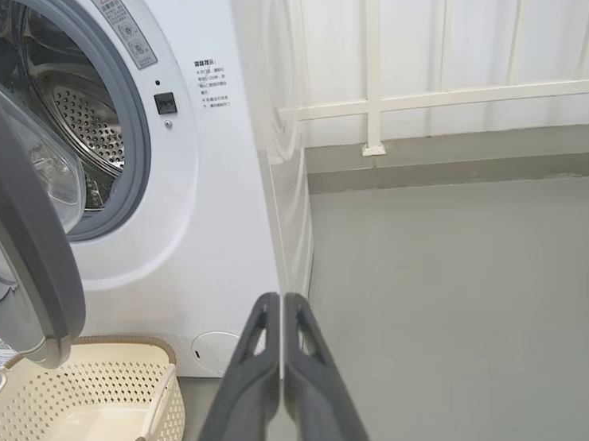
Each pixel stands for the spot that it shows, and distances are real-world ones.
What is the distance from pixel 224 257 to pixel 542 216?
800 mm

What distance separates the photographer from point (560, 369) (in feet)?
1.847

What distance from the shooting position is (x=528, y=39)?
104.7 centimetres

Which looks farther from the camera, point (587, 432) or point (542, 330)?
point (542, 330)

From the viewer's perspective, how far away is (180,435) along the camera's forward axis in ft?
1.666

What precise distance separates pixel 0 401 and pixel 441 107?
122.9 cm

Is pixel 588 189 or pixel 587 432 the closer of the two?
pixel 587 432

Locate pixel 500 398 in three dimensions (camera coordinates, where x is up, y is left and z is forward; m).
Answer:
(-0.243, -0.279, 0.532)

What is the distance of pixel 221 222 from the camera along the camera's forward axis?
453 millimetres

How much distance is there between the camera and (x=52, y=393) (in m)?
0.573

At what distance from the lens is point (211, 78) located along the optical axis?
1.235ft

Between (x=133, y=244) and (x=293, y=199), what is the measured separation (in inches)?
9.59

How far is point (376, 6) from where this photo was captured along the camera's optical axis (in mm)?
985

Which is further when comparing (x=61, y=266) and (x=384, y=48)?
(x=384, y=48)

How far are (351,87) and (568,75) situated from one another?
22.57 inches

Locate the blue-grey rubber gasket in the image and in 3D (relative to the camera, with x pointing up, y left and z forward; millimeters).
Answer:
(141, 153), at (76, 176, 439)

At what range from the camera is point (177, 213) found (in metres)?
0.473

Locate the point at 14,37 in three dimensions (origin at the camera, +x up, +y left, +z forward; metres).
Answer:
(0.304, 0.463, 0.615)
